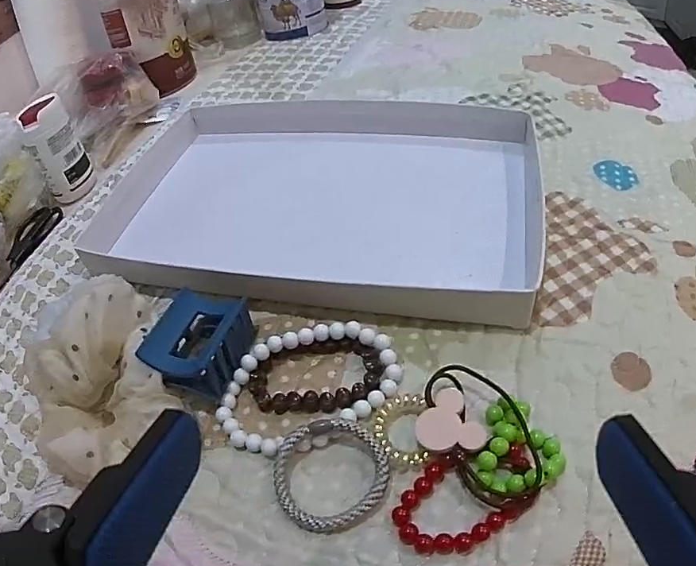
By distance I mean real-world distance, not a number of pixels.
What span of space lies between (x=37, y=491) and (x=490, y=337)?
0.981 ft

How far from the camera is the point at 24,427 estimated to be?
272 mm

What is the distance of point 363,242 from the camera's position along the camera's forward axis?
1.110ft

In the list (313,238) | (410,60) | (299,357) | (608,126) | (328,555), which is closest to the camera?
(328,555)

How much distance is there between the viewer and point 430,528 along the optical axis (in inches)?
8.17

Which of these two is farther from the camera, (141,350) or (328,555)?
(141,350)

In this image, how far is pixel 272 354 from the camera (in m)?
0.288

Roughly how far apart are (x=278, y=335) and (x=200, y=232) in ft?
0.422

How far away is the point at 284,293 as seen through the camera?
297 mm

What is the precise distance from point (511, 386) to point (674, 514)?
7.44 inches

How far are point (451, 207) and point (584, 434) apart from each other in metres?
0.191

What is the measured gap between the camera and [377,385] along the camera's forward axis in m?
0.259

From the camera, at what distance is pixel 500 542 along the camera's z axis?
0.644 feet

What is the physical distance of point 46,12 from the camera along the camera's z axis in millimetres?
443

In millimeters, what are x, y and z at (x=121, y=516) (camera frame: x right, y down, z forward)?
(-43, 42, 75)

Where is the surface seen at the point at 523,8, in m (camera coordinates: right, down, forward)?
(0.278, -0.450, 0.664)

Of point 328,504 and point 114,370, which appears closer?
point 328,504

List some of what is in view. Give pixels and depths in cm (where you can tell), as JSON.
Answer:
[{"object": "quilt", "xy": [615, 242], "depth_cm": 30.8}, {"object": "grey bracelet", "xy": [329, 473]}, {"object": "white tray", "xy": [527, 227]}, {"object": "red beads", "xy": [456, 513], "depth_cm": 21.0}]
